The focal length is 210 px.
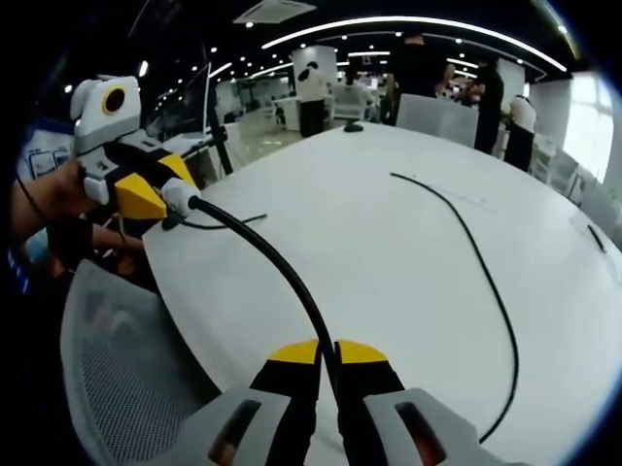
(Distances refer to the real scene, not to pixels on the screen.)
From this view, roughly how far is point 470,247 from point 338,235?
0.245m

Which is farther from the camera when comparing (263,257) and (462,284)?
(263,257)

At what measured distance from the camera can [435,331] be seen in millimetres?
207

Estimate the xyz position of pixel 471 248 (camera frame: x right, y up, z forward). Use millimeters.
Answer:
(272, -11, 297)

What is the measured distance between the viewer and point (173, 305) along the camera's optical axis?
0.259 metres

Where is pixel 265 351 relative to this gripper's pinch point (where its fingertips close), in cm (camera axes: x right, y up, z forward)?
(-6.8, -6.7, 8.5)

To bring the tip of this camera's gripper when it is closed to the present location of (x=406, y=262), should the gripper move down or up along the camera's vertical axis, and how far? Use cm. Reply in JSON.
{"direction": "up", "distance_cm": 3.1}

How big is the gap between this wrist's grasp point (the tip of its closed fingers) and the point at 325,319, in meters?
0.118

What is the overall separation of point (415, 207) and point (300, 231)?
241 millimetres

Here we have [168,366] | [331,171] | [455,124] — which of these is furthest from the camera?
[455,124]

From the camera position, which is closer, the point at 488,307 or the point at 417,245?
the point at 488,307

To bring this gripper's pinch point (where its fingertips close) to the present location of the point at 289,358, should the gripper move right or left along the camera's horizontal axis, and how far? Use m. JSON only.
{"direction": "left", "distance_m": 0.018}

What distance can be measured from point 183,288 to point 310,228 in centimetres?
25.0

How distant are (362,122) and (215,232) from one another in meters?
1.059

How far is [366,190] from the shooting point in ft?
1.472

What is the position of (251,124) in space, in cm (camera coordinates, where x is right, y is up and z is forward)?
(-172.8, 294.7, 435.4)

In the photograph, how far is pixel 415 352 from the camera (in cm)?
19.3

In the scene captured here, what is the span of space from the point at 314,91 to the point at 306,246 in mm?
3490

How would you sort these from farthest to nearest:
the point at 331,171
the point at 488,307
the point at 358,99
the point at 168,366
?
the point at 358,99
the point at 331,171
the point at 488,307
the point at 168,366

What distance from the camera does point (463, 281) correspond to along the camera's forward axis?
0.252 m

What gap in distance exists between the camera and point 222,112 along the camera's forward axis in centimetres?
412.8

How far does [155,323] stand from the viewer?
0.735 ft

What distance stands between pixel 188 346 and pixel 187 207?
0.718 ft

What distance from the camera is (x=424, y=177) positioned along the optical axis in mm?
492

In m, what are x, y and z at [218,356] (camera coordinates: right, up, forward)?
(-0.126, -0.142, 0.203)

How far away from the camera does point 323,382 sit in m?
0.180
